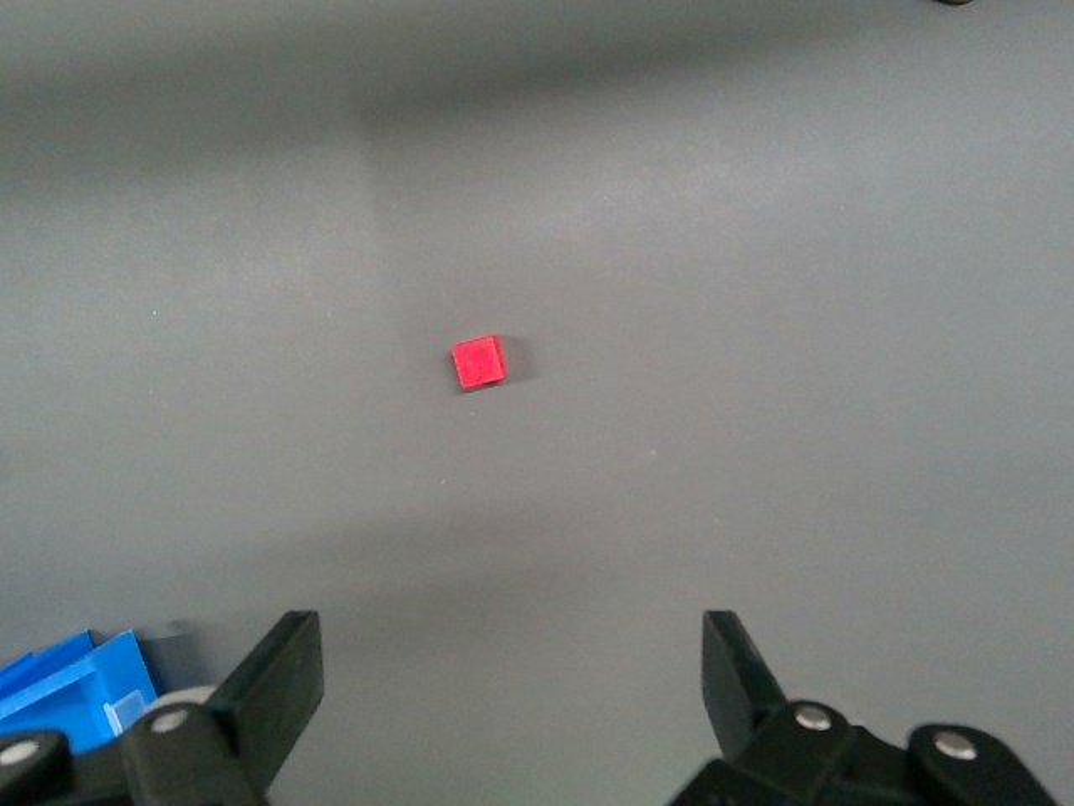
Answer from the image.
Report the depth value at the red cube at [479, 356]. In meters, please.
0.547

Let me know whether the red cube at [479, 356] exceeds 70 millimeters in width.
no

